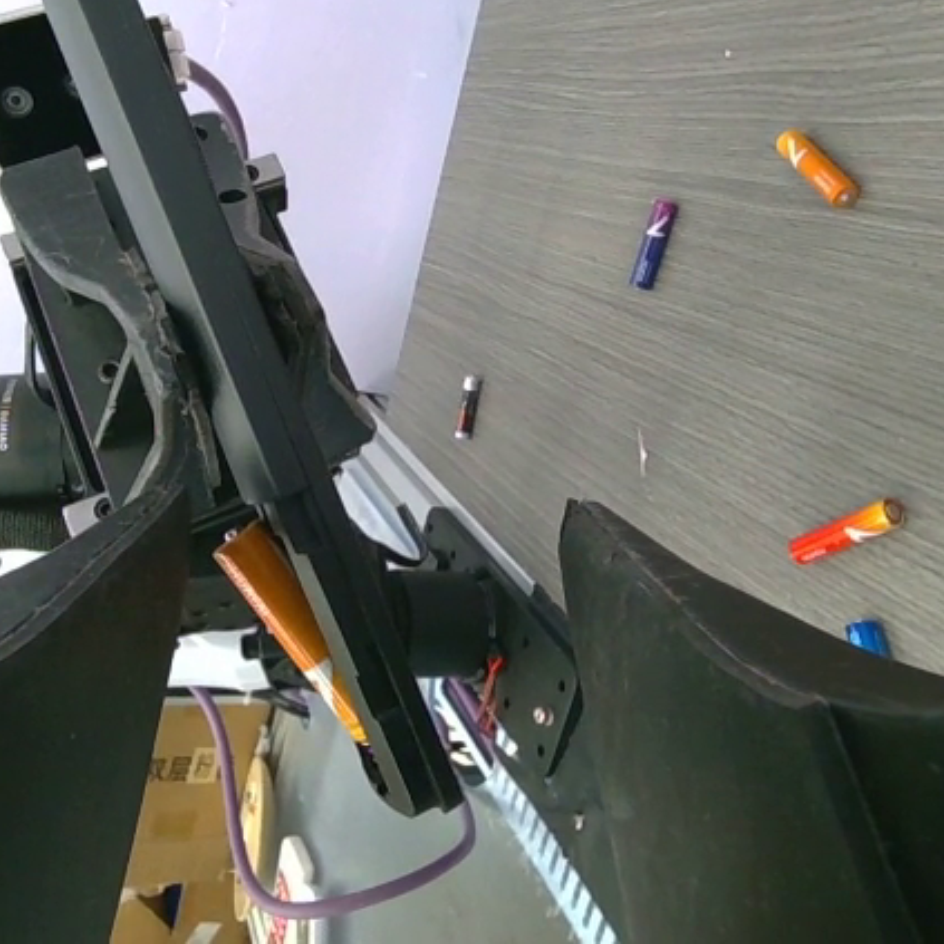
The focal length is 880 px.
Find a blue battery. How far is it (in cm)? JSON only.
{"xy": [661, 219], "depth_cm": 41.2}
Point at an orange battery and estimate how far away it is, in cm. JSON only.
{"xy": [811, 161], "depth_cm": 32.9}
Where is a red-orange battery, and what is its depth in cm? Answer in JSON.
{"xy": [884, 514], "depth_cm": 28.6}
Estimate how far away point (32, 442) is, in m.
0.288
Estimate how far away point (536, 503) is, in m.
0.499
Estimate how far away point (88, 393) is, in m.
0.208
